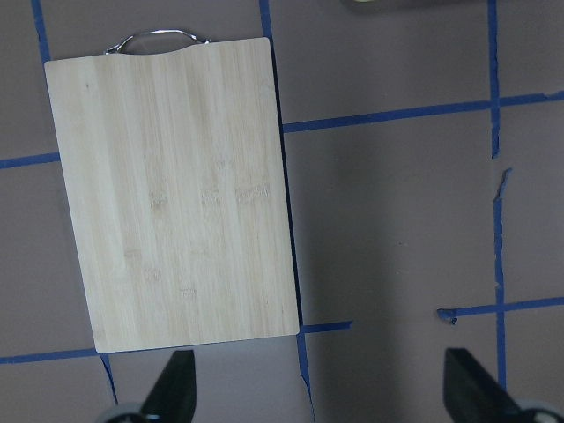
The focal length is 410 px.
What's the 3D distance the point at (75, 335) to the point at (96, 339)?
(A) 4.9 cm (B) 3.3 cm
B
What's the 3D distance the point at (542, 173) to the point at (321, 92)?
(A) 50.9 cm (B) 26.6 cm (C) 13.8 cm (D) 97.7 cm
B
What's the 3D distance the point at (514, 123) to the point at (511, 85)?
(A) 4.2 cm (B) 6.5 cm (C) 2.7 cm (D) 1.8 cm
A
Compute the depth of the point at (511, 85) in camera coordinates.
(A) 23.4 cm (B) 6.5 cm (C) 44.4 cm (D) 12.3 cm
C
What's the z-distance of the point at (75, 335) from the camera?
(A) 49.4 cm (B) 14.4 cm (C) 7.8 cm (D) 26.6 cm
A
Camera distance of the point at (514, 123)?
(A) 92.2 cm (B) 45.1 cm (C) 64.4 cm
B
